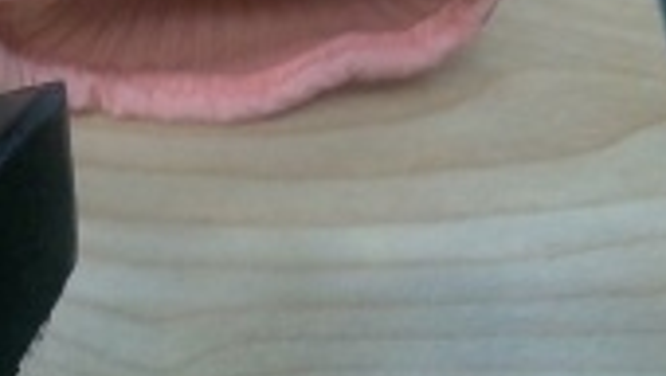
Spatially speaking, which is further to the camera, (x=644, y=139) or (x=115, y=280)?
(x=644, y=139)

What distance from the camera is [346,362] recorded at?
144mm

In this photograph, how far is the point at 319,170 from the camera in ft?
0.543

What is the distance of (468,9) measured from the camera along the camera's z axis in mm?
162

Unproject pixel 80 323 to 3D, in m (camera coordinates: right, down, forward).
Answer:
(-0.042, 0.022, 0.144)

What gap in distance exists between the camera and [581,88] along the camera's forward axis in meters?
0.183

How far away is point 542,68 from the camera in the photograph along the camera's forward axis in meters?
0.186

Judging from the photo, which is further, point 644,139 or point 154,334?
point 644,139

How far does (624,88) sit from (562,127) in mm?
20

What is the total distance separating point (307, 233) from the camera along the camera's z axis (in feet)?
0.517

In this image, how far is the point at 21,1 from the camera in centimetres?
14.1

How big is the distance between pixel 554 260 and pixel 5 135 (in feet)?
0.350

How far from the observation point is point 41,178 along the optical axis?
8.8 cm

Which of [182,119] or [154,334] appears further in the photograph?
[182,119]

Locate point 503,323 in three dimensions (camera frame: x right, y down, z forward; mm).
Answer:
(29, 23, 151)

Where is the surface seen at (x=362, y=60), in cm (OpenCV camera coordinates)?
(0.6, -2.5, 16.6)

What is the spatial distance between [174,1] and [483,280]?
76 mm

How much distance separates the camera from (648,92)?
0.184 meters

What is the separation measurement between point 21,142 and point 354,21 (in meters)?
0.093
